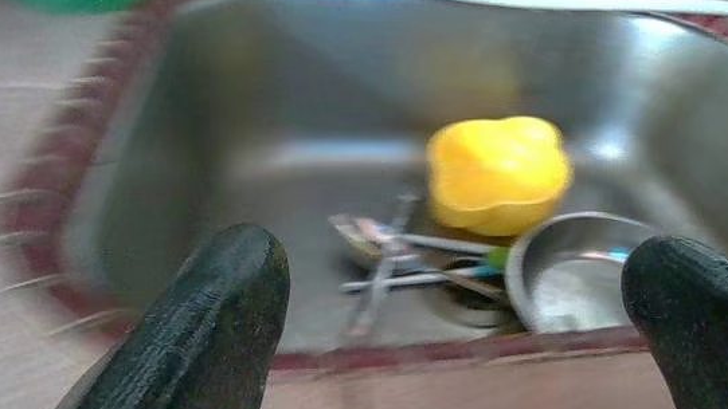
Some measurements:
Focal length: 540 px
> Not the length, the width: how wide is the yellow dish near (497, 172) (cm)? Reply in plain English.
A gripper closing on the yellow dish near (497, 172) needs an opening of about 10.9 cm.
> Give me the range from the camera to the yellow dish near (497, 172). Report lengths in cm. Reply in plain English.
The distance from the camera to the yellow dish near (497, 172) comes out to 40.9 cm.
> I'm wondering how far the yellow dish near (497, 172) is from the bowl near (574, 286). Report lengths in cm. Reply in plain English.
The segment joining the bowl near (574, 286) and the yellow dish near (497, 172) has a length of 10.1 cm.
